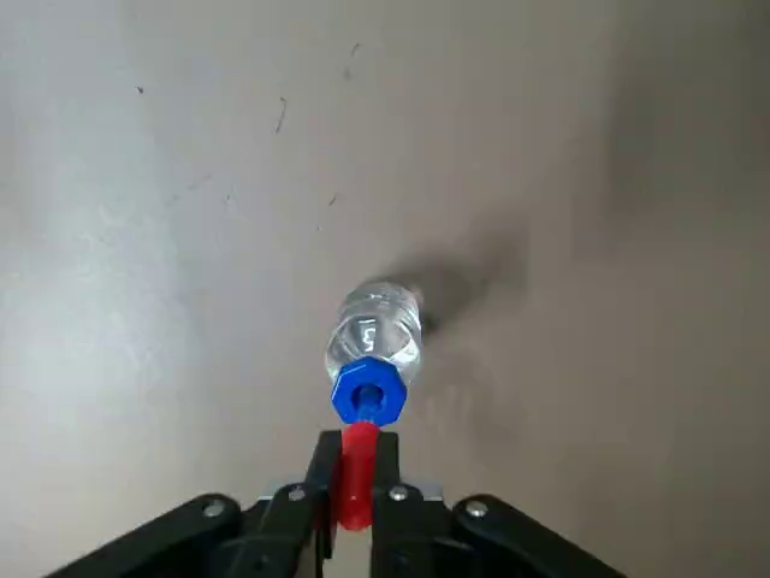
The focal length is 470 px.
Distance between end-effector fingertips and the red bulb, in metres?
0.023
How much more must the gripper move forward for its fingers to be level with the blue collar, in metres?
0.071
